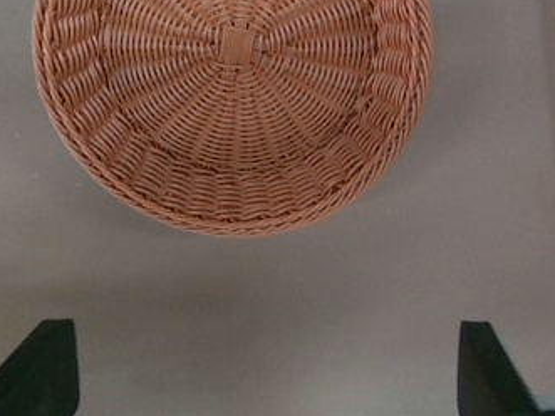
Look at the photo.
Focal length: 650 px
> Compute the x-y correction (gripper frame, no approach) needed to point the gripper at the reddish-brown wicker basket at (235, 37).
left: 0.054 m, up: 0.060 m
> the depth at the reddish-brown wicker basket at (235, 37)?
0.515 m
